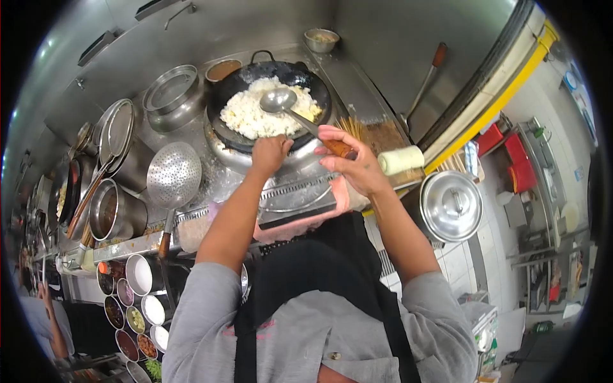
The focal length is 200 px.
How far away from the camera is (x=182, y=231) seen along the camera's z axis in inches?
22.33

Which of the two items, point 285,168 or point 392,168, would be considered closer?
point 392,168

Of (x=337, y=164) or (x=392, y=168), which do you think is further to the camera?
(x=392, y=168)

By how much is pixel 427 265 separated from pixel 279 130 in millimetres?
587

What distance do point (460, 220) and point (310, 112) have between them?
846 millimetres

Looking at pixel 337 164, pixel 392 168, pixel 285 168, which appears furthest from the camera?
pixel 285 168

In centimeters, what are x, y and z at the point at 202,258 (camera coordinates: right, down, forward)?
(-18.5, 11.4, 31.4)

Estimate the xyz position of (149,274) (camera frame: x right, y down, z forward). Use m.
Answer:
(-0.514, 0.264, 0.467)

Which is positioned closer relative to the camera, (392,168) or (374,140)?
(392,168)

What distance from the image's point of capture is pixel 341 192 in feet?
2.041

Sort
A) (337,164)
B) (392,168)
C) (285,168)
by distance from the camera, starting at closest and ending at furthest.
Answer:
1. (337,164)
2. (392,168)
3. (285,168)

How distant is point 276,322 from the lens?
0.203 metres

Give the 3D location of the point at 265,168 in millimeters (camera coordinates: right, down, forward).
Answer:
(-88, -65, 462)

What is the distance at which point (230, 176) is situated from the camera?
701 mm

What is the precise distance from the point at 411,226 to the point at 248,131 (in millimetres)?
564

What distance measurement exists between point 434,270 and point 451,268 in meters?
1.466

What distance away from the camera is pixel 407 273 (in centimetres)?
34.8

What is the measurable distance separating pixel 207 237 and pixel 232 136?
37.7 cm

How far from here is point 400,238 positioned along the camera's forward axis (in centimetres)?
33.6

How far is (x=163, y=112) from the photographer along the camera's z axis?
27.33 inches

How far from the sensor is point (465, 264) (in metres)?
1.253

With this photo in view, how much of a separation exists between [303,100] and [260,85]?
0.615 feet

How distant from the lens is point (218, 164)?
71.0cm
